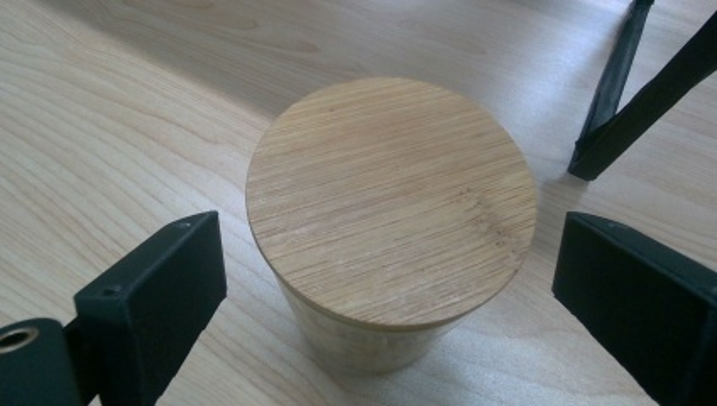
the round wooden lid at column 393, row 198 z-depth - 84 millimeters
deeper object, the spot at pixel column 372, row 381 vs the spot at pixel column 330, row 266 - The spot at pixel column 372, row 381
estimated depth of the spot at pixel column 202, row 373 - 144 millimeters
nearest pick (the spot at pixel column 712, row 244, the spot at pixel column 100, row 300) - The spot at pixel column 100, row 300
